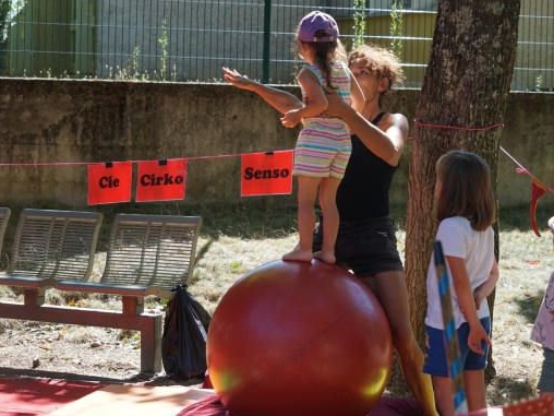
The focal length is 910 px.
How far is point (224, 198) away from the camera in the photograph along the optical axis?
483 inches

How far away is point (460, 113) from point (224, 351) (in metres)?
2.90

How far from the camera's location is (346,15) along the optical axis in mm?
15482

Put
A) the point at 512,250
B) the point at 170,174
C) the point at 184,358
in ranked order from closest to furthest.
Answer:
the point at 184,358
the point at 170,174
the point at 512,250

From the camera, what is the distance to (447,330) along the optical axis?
291 cm

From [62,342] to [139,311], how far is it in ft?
4.20

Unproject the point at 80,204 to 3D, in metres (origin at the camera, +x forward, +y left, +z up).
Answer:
(11.91, 2.57, 0.04)

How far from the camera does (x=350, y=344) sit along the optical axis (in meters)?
4.51

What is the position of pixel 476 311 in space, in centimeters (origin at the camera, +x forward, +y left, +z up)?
(450, -98, -51)

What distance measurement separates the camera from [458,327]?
15.1 feet

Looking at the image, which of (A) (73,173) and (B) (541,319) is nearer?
(B) (541,319)

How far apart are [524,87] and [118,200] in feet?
25.5

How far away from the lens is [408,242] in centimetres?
684

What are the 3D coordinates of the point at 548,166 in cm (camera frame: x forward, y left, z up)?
(1278, -380, 58)

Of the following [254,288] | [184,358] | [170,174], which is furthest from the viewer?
[170,174]

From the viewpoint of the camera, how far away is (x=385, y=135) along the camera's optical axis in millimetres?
4893

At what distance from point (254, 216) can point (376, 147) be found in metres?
7.28

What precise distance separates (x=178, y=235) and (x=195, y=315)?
2.99ft

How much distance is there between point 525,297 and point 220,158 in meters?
4.56

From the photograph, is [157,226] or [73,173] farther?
[73,173]

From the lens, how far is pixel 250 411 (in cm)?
462

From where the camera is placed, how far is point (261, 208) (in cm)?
1231

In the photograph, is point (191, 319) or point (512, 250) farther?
point (512, 250)
